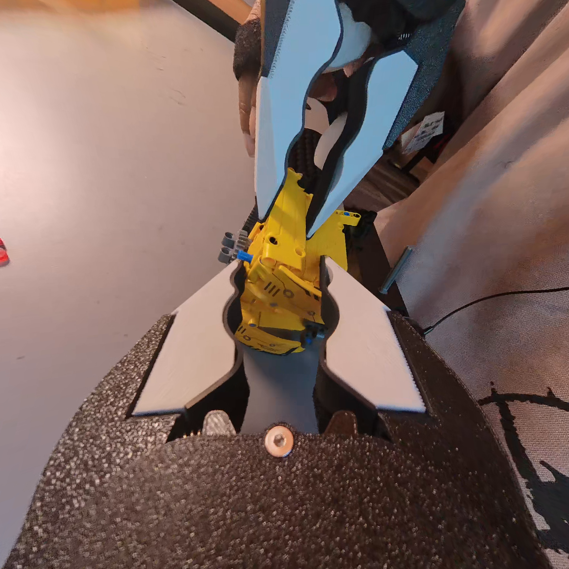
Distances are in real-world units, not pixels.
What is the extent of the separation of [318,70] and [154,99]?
26.4 cm

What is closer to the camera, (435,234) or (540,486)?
(540,486)

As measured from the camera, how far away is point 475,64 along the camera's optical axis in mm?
245

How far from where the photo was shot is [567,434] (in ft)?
0.41

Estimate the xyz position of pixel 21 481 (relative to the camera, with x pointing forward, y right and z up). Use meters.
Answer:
(0.105, -0.113, -0.085)

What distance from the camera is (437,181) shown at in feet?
0.76

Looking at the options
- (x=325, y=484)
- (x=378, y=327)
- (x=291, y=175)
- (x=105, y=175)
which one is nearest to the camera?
(x=325, y=484)

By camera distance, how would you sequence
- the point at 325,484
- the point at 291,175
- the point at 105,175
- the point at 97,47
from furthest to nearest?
the point at 97,47
the point at 105,175
the point at 291,175
the point at 325,484

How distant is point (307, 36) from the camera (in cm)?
10.7

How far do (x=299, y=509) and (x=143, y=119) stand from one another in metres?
0.34

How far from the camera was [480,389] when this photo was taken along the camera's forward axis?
16.0 cm

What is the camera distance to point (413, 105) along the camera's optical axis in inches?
5.19

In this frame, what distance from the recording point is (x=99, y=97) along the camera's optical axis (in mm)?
245

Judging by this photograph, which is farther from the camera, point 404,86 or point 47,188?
point 47,188

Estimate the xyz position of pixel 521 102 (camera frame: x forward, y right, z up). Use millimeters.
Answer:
(190, 186, 142)

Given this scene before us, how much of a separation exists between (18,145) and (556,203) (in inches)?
14.83

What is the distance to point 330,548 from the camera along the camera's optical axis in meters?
0.04

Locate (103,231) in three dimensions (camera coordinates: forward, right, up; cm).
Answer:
(17.9, -13.1, 3.9)

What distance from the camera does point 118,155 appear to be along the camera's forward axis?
0.722 feet

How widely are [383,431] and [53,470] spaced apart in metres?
0.07

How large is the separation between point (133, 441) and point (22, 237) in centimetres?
17.3

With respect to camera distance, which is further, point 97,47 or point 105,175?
point 97,47

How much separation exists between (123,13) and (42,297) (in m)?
0.45
